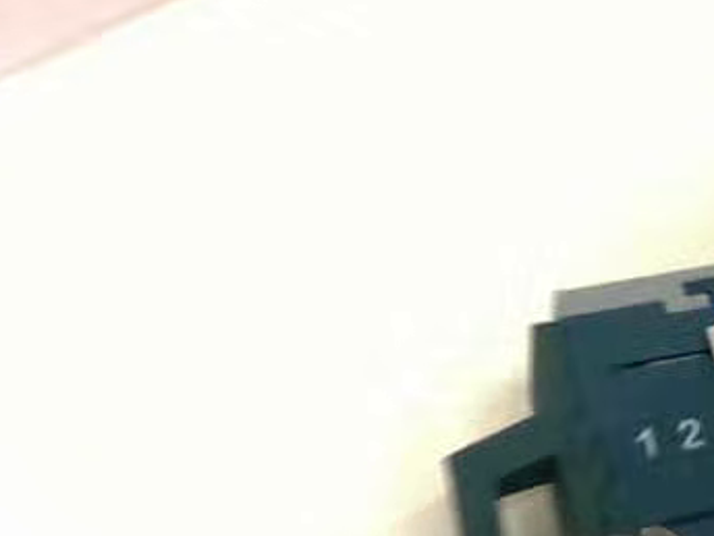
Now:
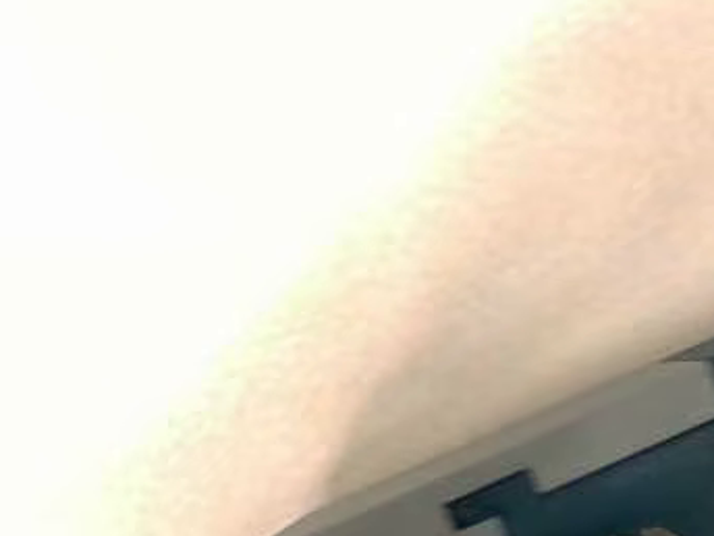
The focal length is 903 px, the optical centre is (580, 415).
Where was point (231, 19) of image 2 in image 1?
[557, 119]
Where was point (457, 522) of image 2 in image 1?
[687, 292]
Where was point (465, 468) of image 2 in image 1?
[695, 269]
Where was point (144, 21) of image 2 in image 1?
[510, 111]
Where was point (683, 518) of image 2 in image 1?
out of view
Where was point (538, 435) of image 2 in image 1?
out of view
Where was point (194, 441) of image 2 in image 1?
[483, 323]
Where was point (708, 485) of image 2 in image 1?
out of view
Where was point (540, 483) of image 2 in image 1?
out of view
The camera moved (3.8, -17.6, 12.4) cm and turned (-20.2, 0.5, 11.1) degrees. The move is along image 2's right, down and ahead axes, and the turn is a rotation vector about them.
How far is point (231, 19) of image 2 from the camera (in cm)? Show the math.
In image 1: (557, 119)
Lens distortion: small
Without the rotation = (557, 119) rotated by (20.2, -0.5, -11.1) degrees = (440, -283)
Disparity in y = -283 - 19 = -302 px
Pixels from centre = -283 - 415 = -698 px
Depth = (focal length * move down - pixels from centre * move ahead) / disparity = (903 * (-17.6) - (-698) * 12.4) / (-302) = (-15892.8 - (-8655.2)) / (-302) = -7237.6 / (-302) = 24.0 cm
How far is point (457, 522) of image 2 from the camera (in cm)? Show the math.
In image 1: (687, 292)
Lens distortion: small
Without the rotation = (687, 292) rotated by (20.2, -0.5, -11.1) degrees = (629, -83)
Disparity in y = -83 - 522 = -605 px
Pixels from centre = -83 - 415 = -498 px
Depth = (focal length * move down - pixels from centre * move ahead) / disparity = (903 * (-17.6) - (-498) * 12.4) / (-605) = (-15892.8 - (-6175.2)) / (-605) = -9717.6 / (-605) = 16.1 cm
